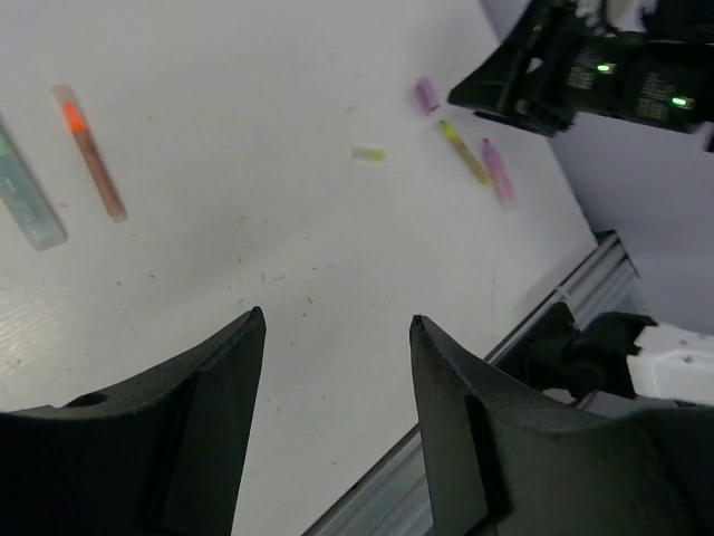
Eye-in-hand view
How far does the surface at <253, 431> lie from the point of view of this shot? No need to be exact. around 16 inches
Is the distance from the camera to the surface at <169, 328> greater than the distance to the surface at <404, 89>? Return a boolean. false
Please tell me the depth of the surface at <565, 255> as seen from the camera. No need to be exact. around 25 inches
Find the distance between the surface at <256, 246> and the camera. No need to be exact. around 17 inches
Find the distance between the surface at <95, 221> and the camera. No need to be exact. around 14 inches
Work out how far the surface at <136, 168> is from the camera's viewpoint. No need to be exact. around 15 inches
